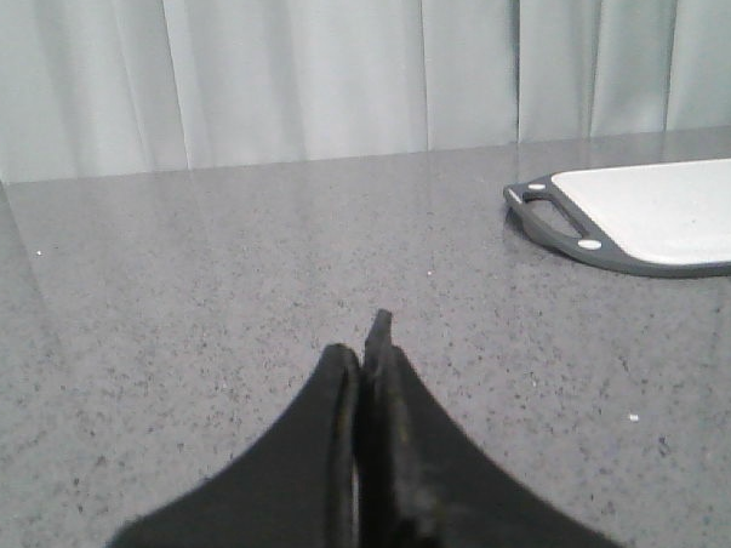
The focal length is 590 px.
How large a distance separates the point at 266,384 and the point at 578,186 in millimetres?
370

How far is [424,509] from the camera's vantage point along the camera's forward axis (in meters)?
0.068

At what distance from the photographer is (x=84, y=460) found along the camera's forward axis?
0.858ft

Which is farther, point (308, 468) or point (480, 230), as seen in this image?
point (480, 230)

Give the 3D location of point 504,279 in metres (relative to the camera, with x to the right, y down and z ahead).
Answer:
(0.091, 0.004, 0.390)

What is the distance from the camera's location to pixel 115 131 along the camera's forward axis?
0.755 meters

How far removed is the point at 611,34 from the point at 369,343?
0.715m

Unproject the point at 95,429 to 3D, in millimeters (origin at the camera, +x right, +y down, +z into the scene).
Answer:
(-125, 72, 281)

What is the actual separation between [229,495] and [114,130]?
0.778 metres

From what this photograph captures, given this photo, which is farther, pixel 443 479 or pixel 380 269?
pixel 380 269

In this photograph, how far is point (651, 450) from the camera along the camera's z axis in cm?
23.6

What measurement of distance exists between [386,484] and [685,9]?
799 mm

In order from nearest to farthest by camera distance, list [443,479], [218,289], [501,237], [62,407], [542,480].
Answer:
1. [443,479]
2. [542,480]
3. [62,407]
4. [218,289]
5. [501,237]

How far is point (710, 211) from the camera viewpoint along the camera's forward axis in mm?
456

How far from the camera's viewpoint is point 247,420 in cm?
27.7

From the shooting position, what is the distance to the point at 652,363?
290 mm

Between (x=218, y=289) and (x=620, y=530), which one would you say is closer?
(x=620, y=530)

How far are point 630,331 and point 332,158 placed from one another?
0.528 metres

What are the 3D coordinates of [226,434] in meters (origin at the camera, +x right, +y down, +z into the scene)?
(-0.062, 0.071, 0.269)

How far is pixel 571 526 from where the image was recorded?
0.212 feet

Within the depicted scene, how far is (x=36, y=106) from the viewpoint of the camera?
2.411 ft

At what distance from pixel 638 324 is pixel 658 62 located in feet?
1.794

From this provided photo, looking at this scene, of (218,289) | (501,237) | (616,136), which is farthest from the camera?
(616,136)
